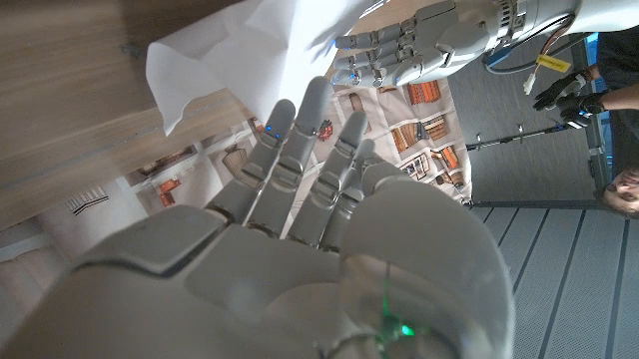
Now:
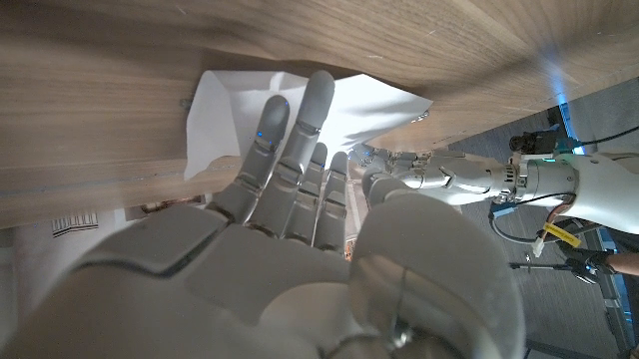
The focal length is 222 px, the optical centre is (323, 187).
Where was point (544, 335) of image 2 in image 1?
[531, 193]
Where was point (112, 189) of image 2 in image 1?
[103, 159]
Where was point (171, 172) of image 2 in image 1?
[149, 127]
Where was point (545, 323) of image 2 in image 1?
[534, 184]
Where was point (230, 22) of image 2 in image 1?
out of view
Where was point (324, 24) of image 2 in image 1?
out of view
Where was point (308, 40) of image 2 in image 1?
out of view
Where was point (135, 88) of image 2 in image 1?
[69, 44]
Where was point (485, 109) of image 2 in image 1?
out of view
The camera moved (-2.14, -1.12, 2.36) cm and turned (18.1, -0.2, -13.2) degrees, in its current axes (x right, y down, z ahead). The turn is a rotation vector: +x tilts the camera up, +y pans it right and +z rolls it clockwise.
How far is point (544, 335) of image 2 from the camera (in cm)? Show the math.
Same point in image 1: (531, 193)
Lens distortion: small, but non-square pixels can throw off triangulation
Depth ~ 172.3 cm
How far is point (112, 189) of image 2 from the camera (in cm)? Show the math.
Same point in image 1: (103, 159)
Lens distortion: small
Without the rotation = (103, 159) rotated by (-18.1, 0.2, 13.2) degrees = (114, 180)
Parallax in y = 180 - 189 = -9 px, too small to triangulate
Depth ~ 34.9 cm
